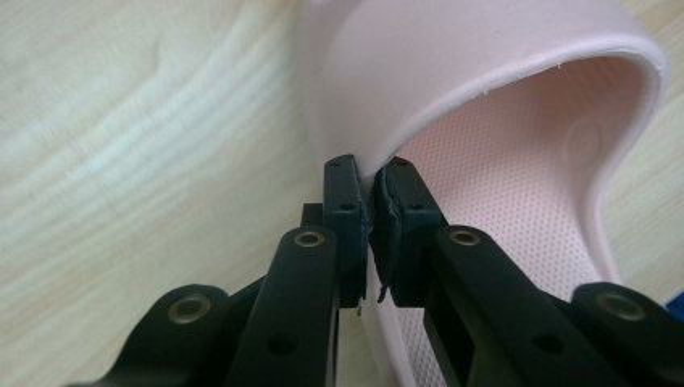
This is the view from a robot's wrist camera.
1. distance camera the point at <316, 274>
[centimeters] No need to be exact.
approximately 7 cm
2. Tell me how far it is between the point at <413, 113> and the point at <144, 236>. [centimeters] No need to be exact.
approximately 15 cm
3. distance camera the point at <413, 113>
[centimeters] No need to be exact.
approximately 10 cm
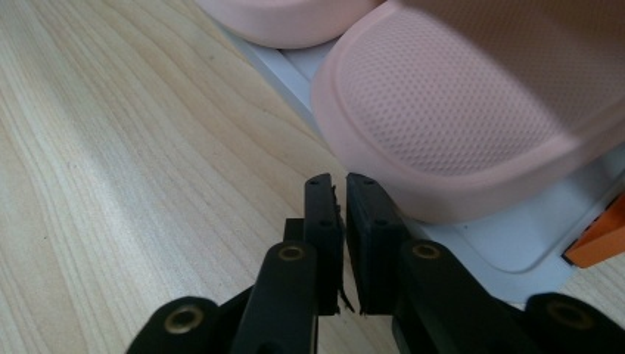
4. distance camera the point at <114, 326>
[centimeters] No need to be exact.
approximately 12 cm
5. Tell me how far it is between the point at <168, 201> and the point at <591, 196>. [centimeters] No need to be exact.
approximately 16 cm
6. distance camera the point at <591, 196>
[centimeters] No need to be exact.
approximately 11 cm
